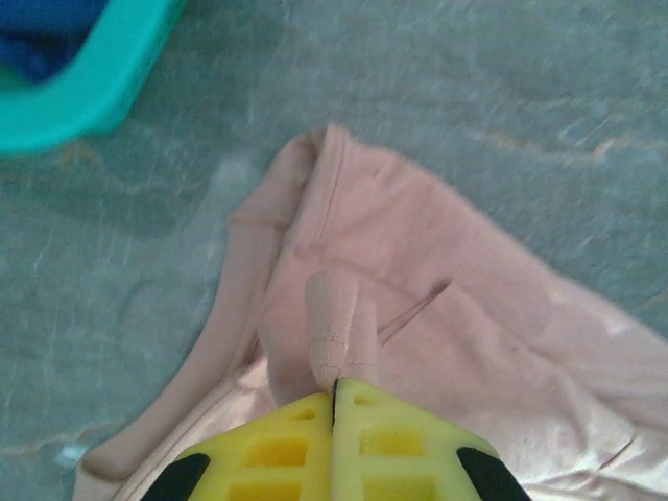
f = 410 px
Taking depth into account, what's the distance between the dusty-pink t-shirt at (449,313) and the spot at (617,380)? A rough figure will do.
119 mm
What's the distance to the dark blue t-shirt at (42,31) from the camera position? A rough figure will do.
168 mm
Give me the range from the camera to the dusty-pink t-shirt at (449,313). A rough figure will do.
223 mm
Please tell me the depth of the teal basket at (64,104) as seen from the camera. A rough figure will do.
105 mm
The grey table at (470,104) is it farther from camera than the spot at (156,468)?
Yes
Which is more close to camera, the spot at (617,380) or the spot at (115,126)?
The spot at (115,126)
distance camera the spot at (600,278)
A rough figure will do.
264 mm
